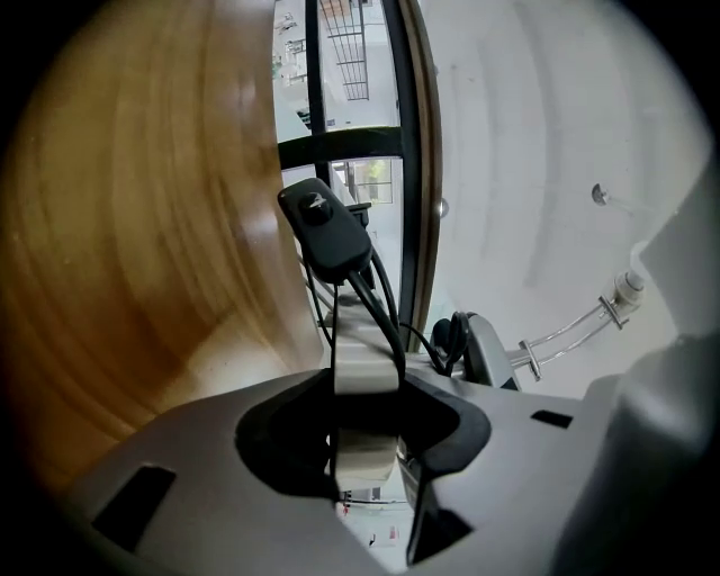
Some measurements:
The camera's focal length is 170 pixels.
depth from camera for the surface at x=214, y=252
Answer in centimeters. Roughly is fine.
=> 12 centimeters
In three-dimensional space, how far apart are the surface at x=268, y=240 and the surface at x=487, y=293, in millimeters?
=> 3294 millimeters
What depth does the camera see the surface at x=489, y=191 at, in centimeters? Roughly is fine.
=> 279 centimeters
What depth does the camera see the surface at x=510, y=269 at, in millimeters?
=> 2635 millimeters
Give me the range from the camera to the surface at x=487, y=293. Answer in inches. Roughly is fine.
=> 100 inches
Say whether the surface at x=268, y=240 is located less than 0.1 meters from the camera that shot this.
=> Nope
